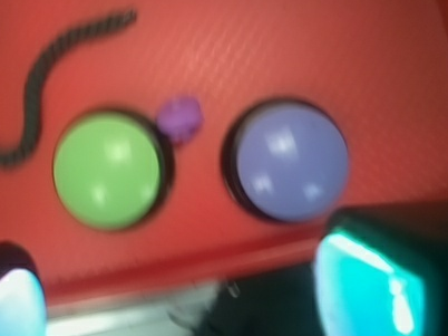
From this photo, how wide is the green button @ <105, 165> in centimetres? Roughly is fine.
7
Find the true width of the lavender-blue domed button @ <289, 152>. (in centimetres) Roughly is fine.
8
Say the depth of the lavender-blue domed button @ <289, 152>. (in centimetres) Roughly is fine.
24
